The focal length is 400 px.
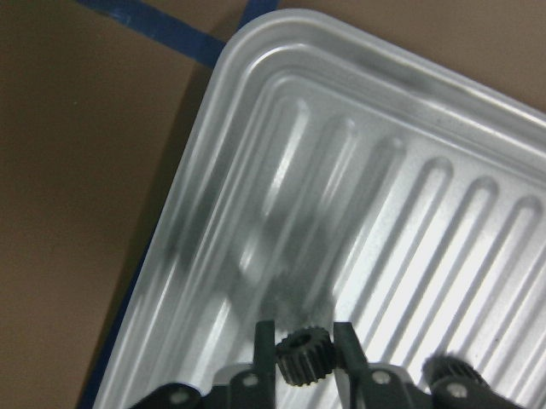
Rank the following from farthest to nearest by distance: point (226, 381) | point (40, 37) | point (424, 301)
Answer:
point (424, 301) → point (40, 37) → point (226, 381)

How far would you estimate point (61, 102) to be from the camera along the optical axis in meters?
0.142

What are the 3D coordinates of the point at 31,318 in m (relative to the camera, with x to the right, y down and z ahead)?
(-0.097, 0.046, 0.158)

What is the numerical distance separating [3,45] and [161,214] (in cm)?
8.0

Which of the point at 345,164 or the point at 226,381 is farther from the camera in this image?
the point at 345,164

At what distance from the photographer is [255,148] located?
0.480ft

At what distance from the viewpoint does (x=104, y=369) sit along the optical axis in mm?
164

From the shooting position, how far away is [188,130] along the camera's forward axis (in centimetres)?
14.6

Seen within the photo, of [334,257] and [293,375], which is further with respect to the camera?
[334,257]

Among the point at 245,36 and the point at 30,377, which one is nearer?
the point at 245,36

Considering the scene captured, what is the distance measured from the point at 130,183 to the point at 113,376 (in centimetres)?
7.6

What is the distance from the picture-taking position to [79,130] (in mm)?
145

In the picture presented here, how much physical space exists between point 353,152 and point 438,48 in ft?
0.156

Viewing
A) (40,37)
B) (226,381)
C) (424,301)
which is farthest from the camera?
(424,301)

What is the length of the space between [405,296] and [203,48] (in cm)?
12.2

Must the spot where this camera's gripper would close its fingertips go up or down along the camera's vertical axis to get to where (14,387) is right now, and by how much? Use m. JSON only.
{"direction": "down", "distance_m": 0.019}

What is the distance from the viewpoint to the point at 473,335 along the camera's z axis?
0.536ft

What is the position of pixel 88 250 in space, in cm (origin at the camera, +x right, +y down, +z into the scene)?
(-7.2, 1.8, 15.3)

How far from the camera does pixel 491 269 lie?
0.519 feet

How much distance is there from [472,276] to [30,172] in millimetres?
175

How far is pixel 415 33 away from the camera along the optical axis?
0.142 metres

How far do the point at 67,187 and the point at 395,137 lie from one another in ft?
0.405

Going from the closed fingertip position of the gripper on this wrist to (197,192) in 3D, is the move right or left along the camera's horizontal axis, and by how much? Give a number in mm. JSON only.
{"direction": "left", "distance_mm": 40}

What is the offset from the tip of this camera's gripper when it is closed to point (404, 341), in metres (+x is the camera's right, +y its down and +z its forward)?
(0.042, -0.001, 0.003)

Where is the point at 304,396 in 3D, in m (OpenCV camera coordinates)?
(0.012, 0.080, 0.164)

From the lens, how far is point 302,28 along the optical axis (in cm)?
13.1

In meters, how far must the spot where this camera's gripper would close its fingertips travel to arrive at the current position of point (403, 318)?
0.042
